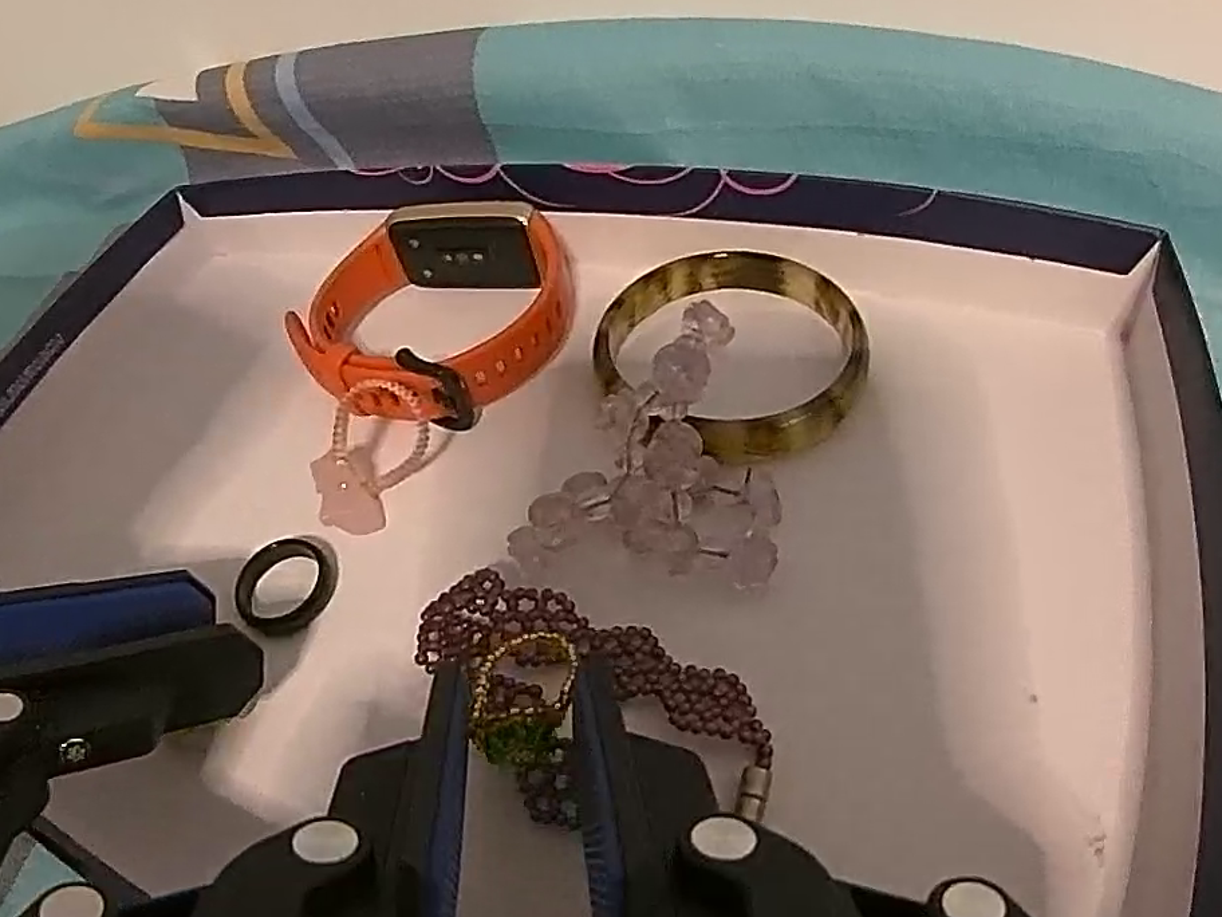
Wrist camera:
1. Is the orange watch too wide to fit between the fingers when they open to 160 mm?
No
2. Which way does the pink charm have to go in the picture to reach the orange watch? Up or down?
Up
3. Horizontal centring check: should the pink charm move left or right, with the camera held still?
Right
